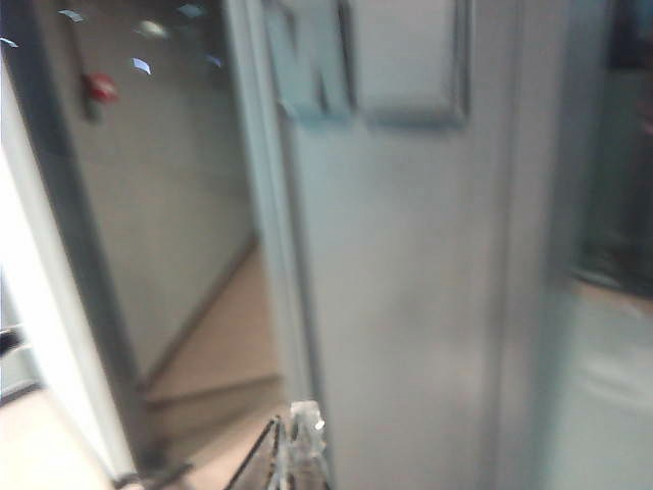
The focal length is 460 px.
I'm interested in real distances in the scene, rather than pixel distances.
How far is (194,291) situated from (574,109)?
2.37 m

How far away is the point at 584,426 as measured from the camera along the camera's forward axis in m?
0.39

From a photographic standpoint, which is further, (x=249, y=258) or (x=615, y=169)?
(x=249, y=258)

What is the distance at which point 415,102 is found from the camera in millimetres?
321

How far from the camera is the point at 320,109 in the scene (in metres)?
0.39

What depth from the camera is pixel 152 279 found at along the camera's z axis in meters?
2.14

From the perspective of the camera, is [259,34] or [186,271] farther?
[186,271]

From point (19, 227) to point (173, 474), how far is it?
0.97m

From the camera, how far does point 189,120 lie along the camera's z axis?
2211 mm

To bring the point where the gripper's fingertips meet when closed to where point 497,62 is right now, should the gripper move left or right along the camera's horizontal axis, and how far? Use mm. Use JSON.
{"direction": "right", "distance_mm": 107}

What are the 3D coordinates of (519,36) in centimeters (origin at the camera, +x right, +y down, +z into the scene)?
(10.6, -11.7, 26.3)

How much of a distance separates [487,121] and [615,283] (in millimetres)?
151

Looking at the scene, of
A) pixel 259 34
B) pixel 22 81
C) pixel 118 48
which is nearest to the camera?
pixel 259 34

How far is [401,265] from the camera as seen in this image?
391 millimetres

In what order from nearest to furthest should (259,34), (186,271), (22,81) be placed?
1. (259,34)
2. (22,81)
3. (186,271)

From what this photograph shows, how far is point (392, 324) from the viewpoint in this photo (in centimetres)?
42.4

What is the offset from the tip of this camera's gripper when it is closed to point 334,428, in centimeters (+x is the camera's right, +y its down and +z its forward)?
(1.1, 18.0, 45.2)

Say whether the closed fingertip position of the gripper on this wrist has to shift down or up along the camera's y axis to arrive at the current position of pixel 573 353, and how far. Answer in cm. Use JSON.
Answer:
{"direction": "down", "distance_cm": 5.0}

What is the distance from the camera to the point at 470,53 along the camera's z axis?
0.937 ft

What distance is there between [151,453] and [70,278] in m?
0.78

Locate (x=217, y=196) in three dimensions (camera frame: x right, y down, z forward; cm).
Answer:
(-62.1, -25.5, 251.7)

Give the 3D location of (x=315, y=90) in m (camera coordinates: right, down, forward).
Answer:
(-0.014, -0.125, 0.379)

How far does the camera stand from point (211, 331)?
2.45 m

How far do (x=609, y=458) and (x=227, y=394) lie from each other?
181.5 cm

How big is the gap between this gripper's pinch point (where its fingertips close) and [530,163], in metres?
0.24

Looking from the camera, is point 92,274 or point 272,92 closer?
point 272,92

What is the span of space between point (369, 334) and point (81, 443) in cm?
176.4
